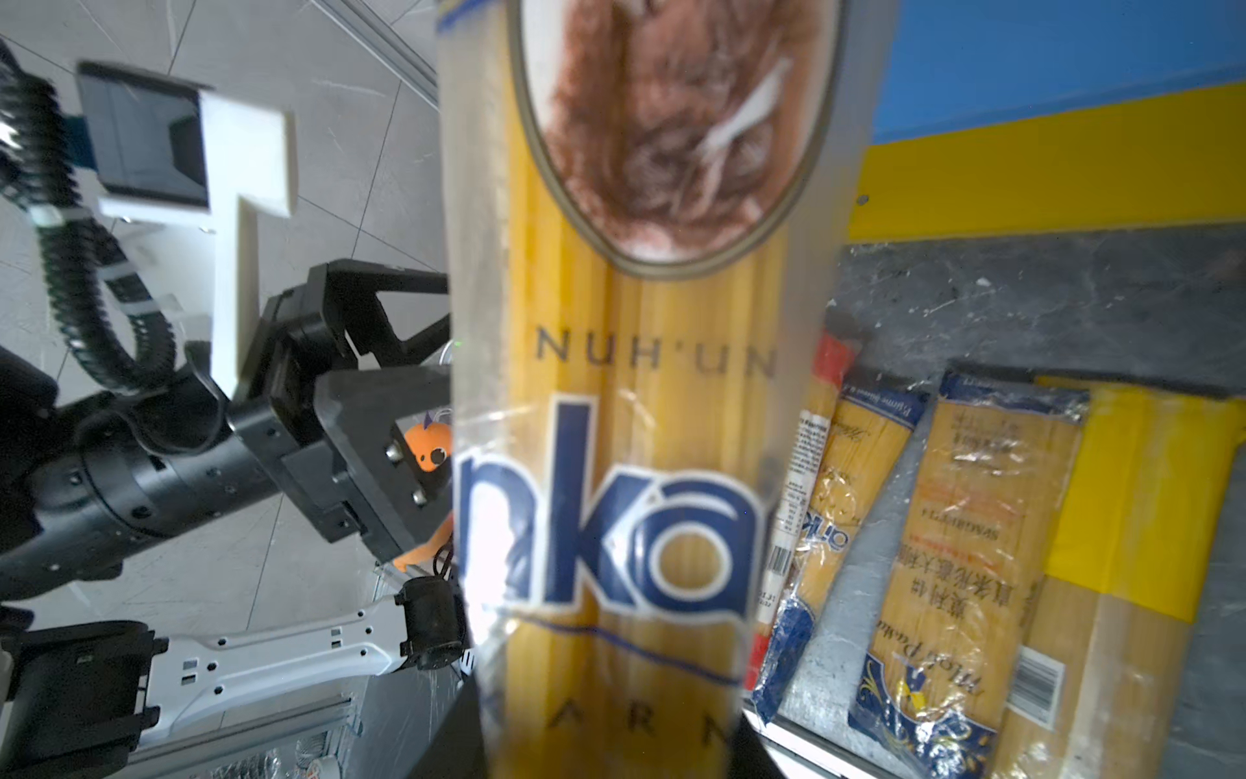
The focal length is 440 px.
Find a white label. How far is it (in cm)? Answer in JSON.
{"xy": [815, 426], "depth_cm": 35.8}
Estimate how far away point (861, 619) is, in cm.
35.6
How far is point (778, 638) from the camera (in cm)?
35.8
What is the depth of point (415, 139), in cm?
79.0
